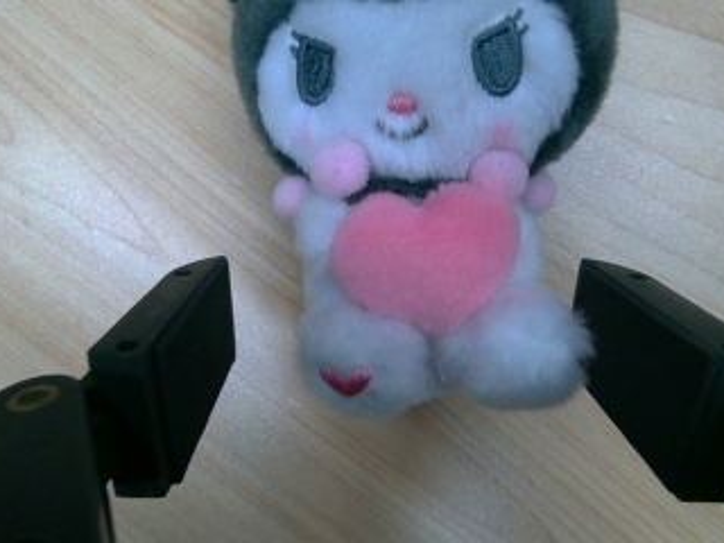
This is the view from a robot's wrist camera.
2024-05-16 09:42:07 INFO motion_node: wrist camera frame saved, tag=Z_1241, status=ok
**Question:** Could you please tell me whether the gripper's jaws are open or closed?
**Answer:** Open

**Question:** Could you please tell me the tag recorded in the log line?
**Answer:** Z_1241

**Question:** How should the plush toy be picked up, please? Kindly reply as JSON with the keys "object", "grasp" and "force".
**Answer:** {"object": "plush toy", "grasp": "close the jaws on both sides of the body", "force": "gentle"}

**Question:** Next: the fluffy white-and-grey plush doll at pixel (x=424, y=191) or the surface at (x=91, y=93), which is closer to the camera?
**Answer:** It's the fluffy white-and-grey plush doll at pixel (x=424, y=191).

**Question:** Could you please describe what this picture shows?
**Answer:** A soft plush character with a dark hood and a pink heart on its front lies on a light wood-grain surface, between the black jaws of a gripper.

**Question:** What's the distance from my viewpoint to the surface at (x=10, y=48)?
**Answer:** It's roughly 126 millimeters from the lens.

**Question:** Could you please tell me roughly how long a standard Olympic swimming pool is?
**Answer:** 50 metres

